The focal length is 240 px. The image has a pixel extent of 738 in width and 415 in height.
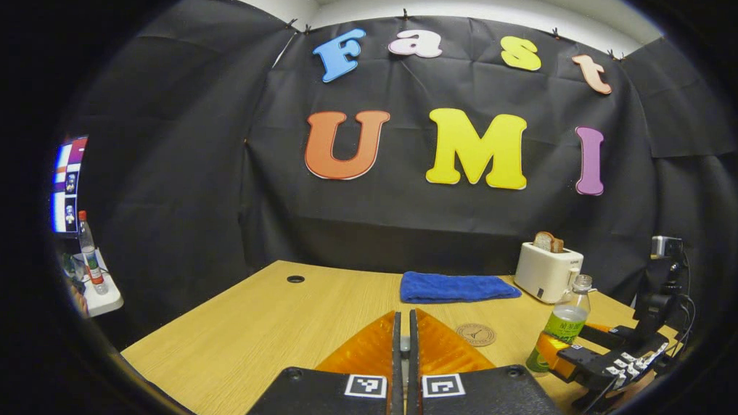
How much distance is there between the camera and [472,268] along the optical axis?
668 millimetres

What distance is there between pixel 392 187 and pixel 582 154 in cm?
70.9

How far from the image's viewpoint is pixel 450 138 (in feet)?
2.26

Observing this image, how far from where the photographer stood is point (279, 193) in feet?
2.62

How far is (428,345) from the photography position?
92 mm

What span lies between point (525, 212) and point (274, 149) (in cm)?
92.3

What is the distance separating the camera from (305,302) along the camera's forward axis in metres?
0.49

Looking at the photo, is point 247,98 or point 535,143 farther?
point 247,98

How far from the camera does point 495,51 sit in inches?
25.51

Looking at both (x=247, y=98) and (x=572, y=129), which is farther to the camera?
(x=247, y=98)

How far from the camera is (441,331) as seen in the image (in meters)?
0.10

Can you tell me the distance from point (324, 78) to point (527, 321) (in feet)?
3.85

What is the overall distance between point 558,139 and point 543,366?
798mm

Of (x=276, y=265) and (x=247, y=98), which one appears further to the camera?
(x=247, y=98)

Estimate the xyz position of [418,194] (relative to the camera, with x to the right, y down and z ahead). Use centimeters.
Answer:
(15.1, -4.5, 70.0)

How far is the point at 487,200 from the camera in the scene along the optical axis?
65.1 cm

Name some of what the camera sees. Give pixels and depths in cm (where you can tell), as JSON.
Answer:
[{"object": "white toaster", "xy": [548, 270], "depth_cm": 43.7}, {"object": "bottle", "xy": [90, 252]}, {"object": "folded blue cloth", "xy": [458, 287], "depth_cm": 54.7}, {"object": "round brown coaster", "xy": [476, 334], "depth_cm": 35.4}]

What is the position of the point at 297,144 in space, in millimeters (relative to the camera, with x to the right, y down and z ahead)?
(-274, -266, 816)
